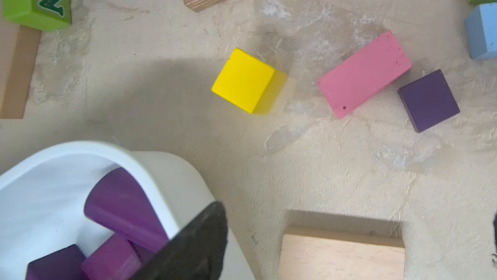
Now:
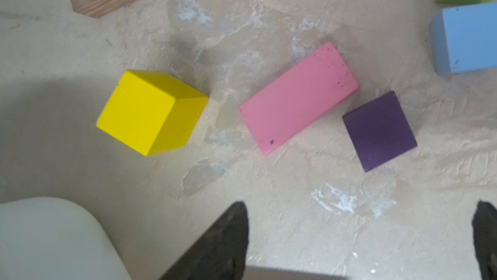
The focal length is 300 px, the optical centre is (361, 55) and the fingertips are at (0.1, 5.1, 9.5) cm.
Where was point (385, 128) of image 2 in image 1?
[436, 96]
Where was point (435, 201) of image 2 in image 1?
[472, 160]
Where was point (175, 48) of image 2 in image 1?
[260, 36]
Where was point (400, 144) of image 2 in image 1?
[446, 111]
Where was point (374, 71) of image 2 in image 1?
[421, 56]
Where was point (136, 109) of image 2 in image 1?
[245, 77]
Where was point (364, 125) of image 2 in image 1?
[419, 94]
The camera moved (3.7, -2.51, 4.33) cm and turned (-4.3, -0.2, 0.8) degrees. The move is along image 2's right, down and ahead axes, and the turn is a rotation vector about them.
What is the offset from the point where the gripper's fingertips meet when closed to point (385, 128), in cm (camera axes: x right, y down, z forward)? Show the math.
Same point in image 1: (436, 96)
Lens distortion: small
With the camera's turn undone = (436, 96) rotated by (4.3, 0.2, -0.8) degrees = (437, 72)
Disparity in y = 72 - 128 = -56 px
Pixels from centre = 72 - 55 = 17 px
Depth = (focal length · move down - pixels from centre · move ahead) / disparity = (300 · (-2.51) - 17 · 4.33) / (-56) = (-753 - 73.61) / (-56) = -826.61 / (-56) = 14.8 cm
Right of the camera ≈ 1.2 cm
Down from the camera ≈ 3.4 cm
Offset = (right, down, depth) - fingertips = (1.2, 3.4, 14.8) - (0.1, 5.1, 9.5) = (1.1, -1.7, 5.3) cm
Would closing now pinch that exact spot? no
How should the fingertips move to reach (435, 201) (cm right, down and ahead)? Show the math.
Same point in image 1: (472, 160)
Lens distortion: small
With the camera's turn undone = (472, 160) rotated by (4.3, 0.2, -0.8) degrees = (472, 134)
Disparity in y = 134 - 201 = -67 px
Pixels from centre = 134 - 55 = 79 px
Depth = (focal length · move down - pixels from centre · move ahead) / disparity = (300 · (-2.51) - 79 · 4.33) / (-67) = (-753 - 342.07) / (-67) = -1095.07 / (-67) = 16.3 cm
Right of the camera ≈ 4.0 cm
Down from the camera ≈ 7.5 cm
Offset = (right, down, depth) - fingertips = (4.0, 7.5, 16.3) - (0.1, 5.1, 9.5) = (3.9, 2.4, 6.8) cm
Would closing now pinch that exact spot? no
